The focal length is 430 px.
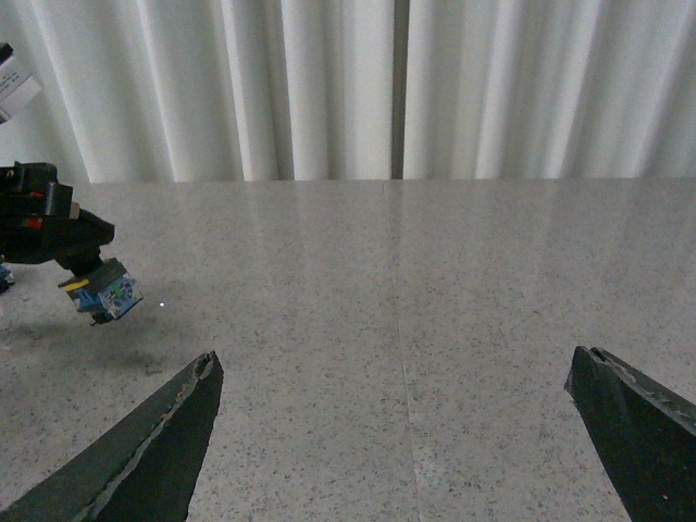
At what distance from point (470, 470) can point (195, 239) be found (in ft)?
1.30

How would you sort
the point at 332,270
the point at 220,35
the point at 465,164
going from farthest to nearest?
1. the point at 465,164
2. the point at 220,35
3. the point at 332,270

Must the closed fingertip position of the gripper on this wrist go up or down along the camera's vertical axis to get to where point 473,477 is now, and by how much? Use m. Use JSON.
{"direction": "down", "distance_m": 0.099}

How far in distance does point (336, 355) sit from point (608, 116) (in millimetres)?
615

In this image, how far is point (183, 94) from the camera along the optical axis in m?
0.66

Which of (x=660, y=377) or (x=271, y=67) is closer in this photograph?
(x=660, y=377)

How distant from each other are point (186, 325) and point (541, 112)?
603mm

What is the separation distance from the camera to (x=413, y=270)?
17.63 inches

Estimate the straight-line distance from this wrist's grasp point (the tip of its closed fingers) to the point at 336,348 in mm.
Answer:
249

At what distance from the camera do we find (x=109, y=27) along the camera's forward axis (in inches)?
24.78

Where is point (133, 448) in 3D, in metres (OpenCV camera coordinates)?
(-0.034, 0.029, 0.068)

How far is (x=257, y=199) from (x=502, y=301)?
0.38 meters

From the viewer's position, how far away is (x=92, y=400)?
0.983ft

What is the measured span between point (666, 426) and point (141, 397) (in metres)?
0.31

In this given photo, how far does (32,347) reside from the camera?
0.35 m

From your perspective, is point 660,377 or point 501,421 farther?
point 660,377

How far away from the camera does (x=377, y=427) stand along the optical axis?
0.28m

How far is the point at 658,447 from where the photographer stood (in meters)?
0.07

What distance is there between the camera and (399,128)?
68.4 cm

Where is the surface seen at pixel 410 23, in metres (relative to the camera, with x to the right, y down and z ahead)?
(0.086, -0.335, 0.593)

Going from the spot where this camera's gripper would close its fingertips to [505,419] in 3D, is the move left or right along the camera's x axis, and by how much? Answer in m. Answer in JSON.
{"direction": "right", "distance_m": 0.095}

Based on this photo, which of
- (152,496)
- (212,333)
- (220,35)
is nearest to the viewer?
(152,496)

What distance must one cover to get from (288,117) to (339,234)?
26.6 centimetres

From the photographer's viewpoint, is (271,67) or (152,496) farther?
(271,67)

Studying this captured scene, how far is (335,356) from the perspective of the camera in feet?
1.11

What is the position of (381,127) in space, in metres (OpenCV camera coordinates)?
(0.050, -0.213, 0.667)

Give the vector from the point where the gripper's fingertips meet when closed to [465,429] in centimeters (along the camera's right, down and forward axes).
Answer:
(6.8, 8.2, 17.7)
